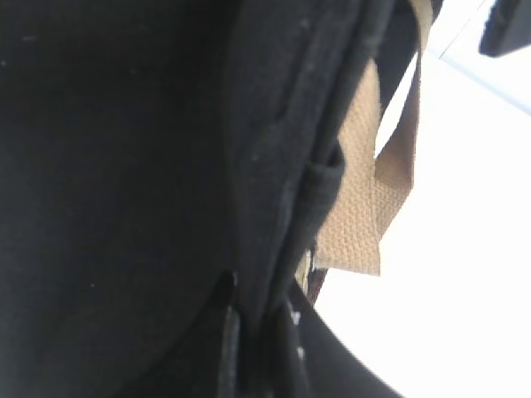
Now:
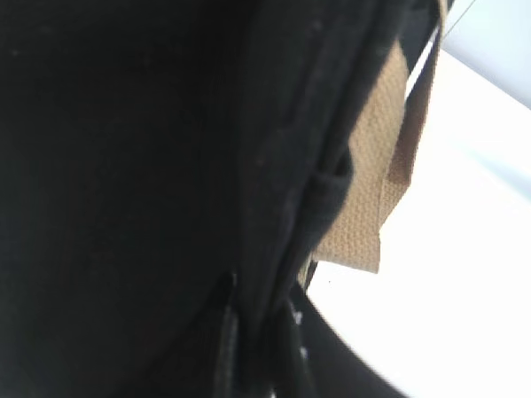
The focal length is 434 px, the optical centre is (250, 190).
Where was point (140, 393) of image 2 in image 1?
on the gripper
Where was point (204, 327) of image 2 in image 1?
on the gripper
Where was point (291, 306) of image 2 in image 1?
on the gripper
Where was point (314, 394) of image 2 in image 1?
on the gripper
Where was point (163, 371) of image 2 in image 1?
on the gripper
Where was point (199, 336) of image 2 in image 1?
on the gripper
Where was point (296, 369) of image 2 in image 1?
on the gripper
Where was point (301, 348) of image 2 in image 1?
on the gripper
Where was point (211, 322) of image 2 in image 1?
on the gripper
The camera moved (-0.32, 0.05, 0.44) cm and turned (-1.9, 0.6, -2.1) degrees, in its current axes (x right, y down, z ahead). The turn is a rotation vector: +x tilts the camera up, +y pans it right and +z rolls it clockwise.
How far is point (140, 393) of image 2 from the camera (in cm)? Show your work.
Same point in image 1: it moves with the camera, so can't triangulate
Estimated depth ≈ 6.7 cm
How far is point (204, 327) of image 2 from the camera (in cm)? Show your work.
Same point in image 1: it moves with the camera, so can't triangulate
Estimated depth ≈ 8.8 cm
